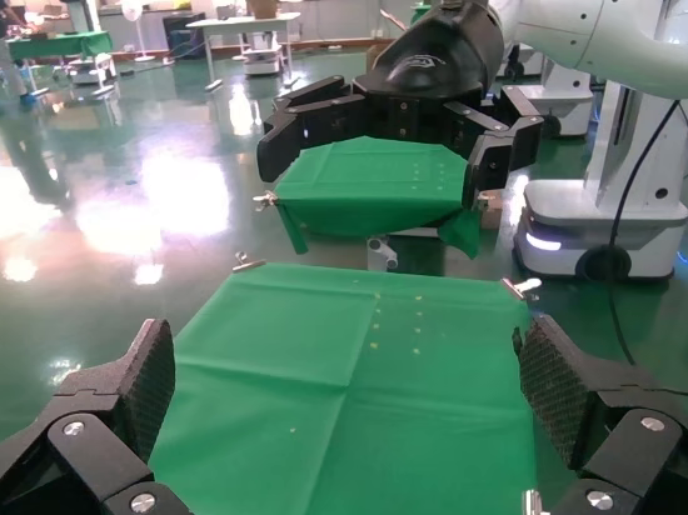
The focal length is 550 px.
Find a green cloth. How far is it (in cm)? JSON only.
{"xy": [79, 44], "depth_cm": 580.9}
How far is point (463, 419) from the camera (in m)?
0.773
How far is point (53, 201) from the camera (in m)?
3.336
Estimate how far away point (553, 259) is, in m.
2.225
